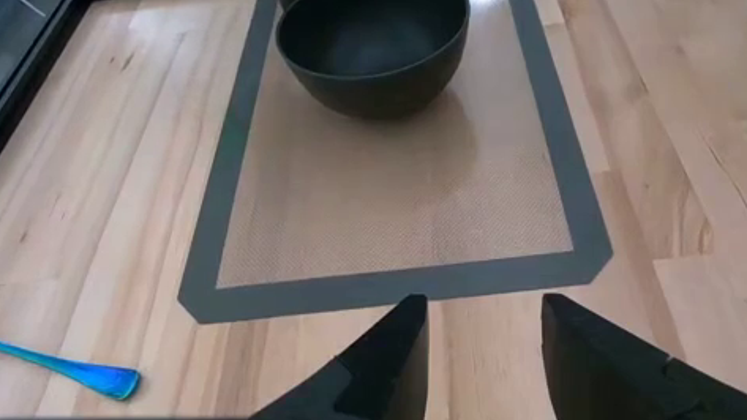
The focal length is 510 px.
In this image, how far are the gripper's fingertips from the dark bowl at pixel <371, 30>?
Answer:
approx. 402 mm
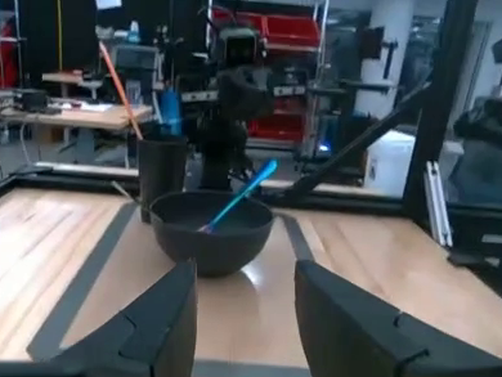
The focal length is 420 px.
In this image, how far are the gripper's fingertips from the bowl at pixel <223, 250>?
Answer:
approx. 339 mm
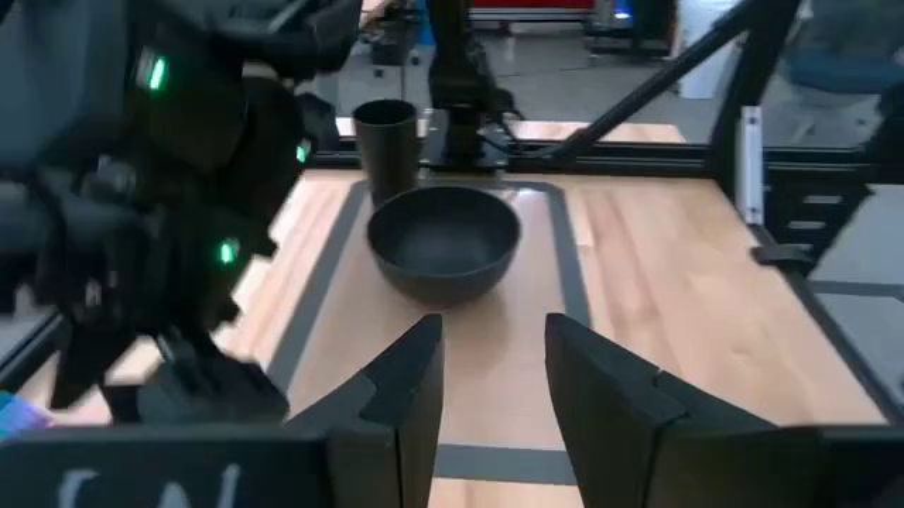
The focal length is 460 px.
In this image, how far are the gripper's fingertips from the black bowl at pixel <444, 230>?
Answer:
approx. 401 mm
